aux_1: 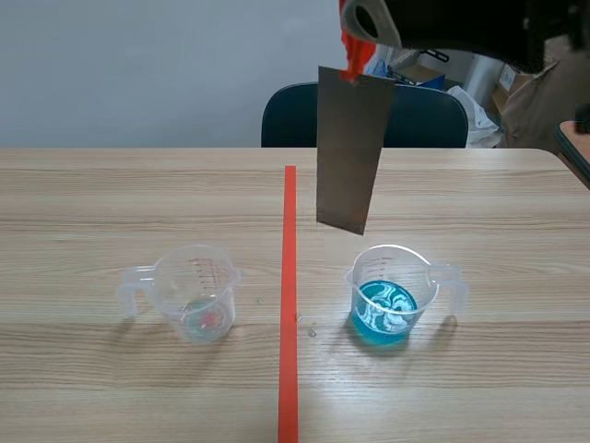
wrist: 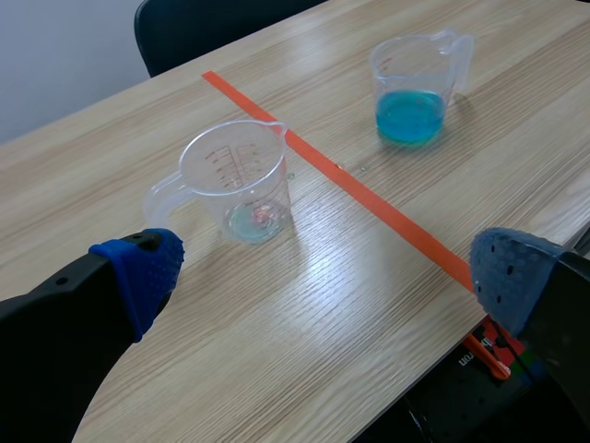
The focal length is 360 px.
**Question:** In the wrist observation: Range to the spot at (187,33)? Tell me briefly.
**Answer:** The scene depth at the spot at (187,33) is 671 millimeters.

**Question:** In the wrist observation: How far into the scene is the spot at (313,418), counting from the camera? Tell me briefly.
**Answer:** The spot at (313,418) sits 253 millimeters from the camera.

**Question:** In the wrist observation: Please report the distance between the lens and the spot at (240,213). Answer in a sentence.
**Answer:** The camera is separated from the spot at (240,213) by 302 millimeters.

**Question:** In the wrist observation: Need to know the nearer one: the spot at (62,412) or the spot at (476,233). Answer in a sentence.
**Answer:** For the spot at (62,412) versus the spot at (476,233), closer to the camera is the spot at (62,412).

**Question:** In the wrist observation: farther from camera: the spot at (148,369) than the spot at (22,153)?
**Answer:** No.

